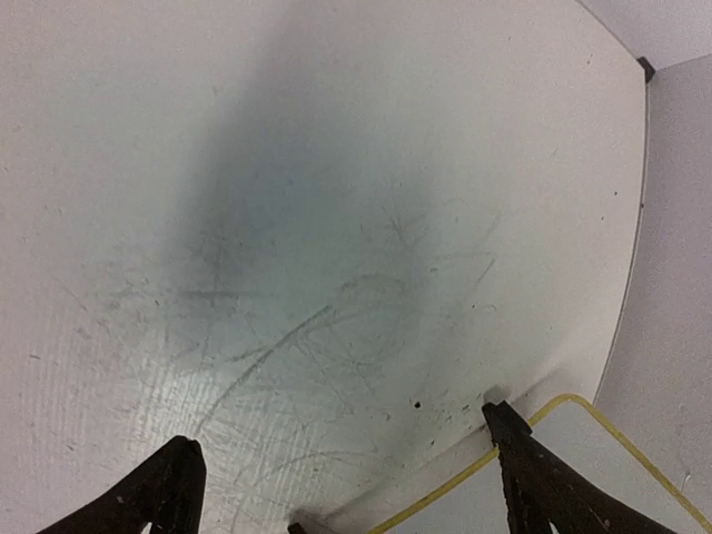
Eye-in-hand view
Does the spot at pixel (x=230, y=324) lie beyond 100 mm of the camera? (yes/no)
yes

the spot at pixel (x=456, y=443) further from lens than the spot at pixel (x=37, y=387)
(yes/no)
yes

What's the as-the-crow-flies distance from the spot at pixel (x=238, y=208) to the spot at pixel (x=336, y=60)?
107 mm

Need depth of the spot at pixel (x=169, y=87) from the camera.
180 mm

Could you estimate how far the spot at pixel (x=238, y=208) is from the camera?
195 mm

How far do you reckon the spot at pixel (x=278, y=363) is from the spot at pixel (x=37, y=387)?
146 mm

For this image, is the spot at pixel (x=278, y=363) less than 300 mm away from the camera? (yes/no)
yes

Where along the depth axis is the spot at pixel (x=336, y=60), counting from the camera?
208 mm

